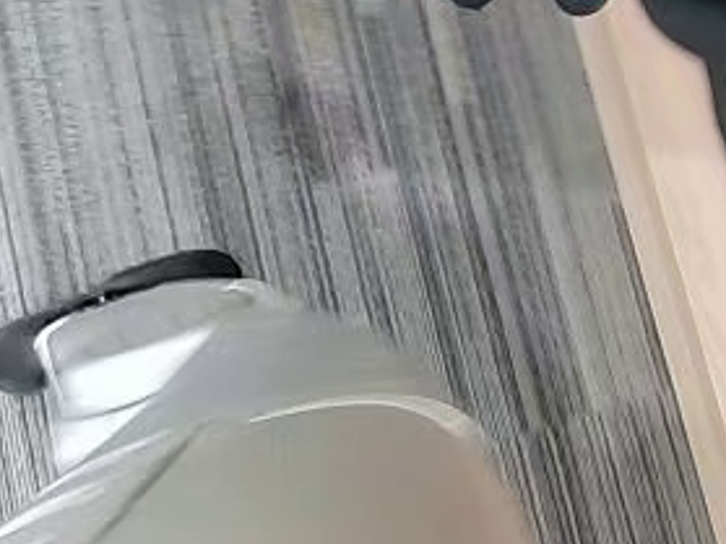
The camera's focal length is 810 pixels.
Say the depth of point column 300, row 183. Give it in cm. 66.9cm.
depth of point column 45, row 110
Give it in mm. About 638mm from the camera.
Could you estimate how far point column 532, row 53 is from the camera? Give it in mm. Somewhere near 716mm.
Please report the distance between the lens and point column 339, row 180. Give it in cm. It's roughly 67.5cm from the lens.
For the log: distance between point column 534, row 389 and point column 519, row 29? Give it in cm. It comes to 31.9cm.
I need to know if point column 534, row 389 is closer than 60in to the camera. yes
